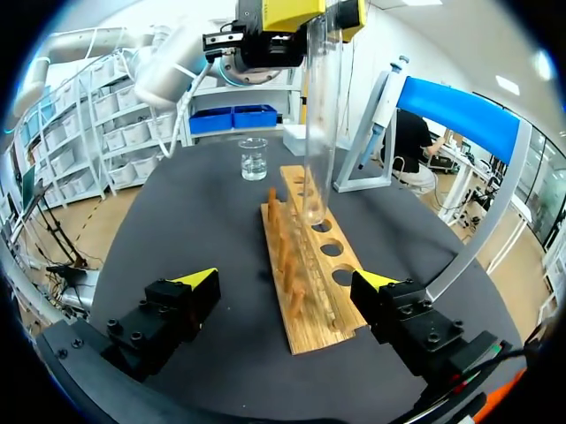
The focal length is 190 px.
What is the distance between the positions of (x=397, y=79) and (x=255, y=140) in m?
0.321

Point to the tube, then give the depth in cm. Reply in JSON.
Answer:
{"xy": [319, 115], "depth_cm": 9.7}

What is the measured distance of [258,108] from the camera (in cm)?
191.1

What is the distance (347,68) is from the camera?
189.3 cm

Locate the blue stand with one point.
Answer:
(459, 109)

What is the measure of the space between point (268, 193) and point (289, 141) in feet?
0.844

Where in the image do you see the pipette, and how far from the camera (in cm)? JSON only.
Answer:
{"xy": [380, 115], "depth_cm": 24.9}

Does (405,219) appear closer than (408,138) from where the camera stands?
Yes

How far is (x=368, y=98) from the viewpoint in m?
2.226

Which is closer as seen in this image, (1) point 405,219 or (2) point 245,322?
(2) point 245,322

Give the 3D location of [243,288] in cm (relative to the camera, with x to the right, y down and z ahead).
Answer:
(-5.3, 10.1, 21.0)

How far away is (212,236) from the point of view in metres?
0.277

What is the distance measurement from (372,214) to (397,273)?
0.136 meters

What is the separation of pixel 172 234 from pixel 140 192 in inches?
8.70

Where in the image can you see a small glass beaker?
(253, 160)

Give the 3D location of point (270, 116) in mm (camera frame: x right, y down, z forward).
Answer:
(-155, -850, 1607)

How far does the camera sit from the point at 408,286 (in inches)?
2.88

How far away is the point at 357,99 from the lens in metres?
2.212

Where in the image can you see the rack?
[310,265]

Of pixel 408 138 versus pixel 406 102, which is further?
pixel 408 138

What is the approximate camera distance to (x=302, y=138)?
50.5 cm

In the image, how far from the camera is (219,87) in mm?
1432
